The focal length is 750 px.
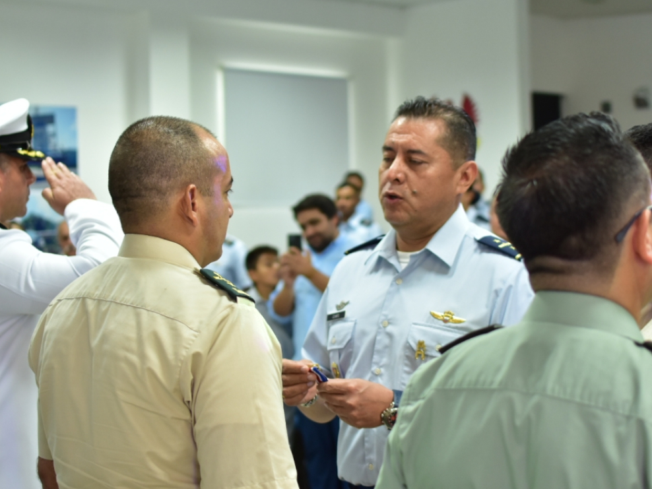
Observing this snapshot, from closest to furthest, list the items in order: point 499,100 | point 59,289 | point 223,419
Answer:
point 223,419
point 59,289
point 499,100

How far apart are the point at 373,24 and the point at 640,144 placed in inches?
272

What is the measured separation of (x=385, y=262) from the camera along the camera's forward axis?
210 cm

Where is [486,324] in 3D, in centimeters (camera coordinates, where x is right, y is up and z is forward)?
(40, -20, 185)

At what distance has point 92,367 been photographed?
1.37 metres

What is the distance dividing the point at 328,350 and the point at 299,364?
331mm

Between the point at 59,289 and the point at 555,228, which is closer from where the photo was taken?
the point at 555,228

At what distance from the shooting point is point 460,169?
2.06 metres

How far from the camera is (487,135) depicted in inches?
307

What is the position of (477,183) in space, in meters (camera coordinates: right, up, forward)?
(1.32, 0.53, 6.48)

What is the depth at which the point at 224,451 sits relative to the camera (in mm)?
1265

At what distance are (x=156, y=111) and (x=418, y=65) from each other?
3.13 metres

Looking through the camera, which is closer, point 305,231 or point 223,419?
point 223,419

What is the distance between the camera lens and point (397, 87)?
28.2 ft

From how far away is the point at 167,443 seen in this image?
132 cm

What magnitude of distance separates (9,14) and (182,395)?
19.7 feet

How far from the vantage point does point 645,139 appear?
1523mm

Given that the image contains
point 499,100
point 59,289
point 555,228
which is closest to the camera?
point 555,228

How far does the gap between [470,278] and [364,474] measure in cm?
57

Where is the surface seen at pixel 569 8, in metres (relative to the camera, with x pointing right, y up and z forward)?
(2.79, 2.70, 8.48)

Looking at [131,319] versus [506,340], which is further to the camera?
[131,319]

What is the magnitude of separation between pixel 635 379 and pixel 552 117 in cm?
852

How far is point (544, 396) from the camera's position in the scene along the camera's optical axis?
95 centimetres
